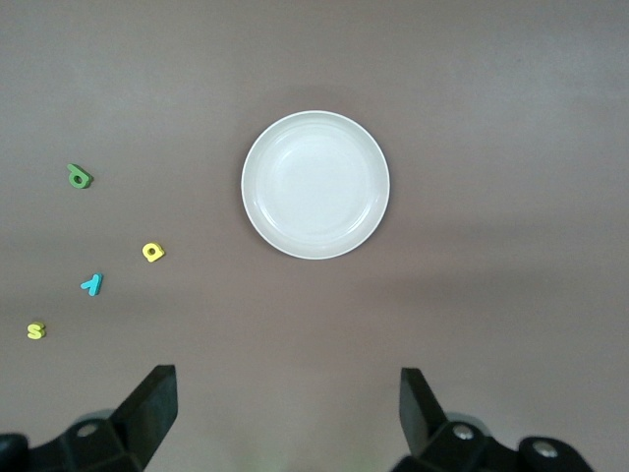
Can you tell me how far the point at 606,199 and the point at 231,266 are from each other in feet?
1.814

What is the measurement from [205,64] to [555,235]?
1.797 feet

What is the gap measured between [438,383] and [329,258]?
10.78 inches

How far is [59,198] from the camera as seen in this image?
53.3cm

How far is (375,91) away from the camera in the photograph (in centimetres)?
50.6

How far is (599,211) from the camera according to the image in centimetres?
54.7

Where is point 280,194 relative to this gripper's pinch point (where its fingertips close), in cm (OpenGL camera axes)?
(-4.0, 12.0, -36.6)

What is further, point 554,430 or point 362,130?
point 554,430

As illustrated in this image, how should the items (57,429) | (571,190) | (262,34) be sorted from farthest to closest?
1. (57,429)
2. (571,190)
3. (262,34)

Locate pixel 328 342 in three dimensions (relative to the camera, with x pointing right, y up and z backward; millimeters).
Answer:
(18, -163, -589)

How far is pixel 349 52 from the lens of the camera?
495 millimetres

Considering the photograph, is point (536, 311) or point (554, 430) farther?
point (554, 430)

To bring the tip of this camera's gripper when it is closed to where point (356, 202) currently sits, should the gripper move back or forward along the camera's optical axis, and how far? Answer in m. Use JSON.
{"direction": "forward", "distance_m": 0.370}

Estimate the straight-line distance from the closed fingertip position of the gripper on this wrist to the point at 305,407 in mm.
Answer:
501

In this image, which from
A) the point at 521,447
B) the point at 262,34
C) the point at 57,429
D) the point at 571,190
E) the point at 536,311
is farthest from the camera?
the point at 57,429

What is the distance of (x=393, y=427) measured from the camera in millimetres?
626

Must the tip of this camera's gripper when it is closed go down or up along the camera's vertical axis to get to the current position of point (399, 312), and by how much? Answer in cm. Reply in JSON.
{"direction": "down", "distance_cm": 5.4}

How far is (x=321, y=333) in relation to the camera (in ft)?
1.921

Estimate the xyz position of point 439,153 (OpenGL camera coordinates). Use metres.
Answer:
(0.170, 0.116, -0.526)

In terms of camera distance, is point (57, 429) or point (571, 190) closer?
point (571, 190)

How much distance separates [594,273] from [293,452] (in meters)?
0.556

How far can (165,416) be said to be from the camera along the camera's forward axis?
14.0 centimetres

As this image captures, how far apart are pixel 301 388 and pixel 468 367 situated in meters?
0.268

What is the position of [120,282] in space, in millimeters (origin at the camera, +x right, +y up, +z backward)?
(-293, -67, -563)

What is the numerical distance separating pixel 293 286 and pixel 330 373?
0.157m

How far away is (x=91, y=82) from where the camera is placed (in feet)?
1.635

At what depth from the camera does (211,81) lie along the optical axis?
50.0 cm
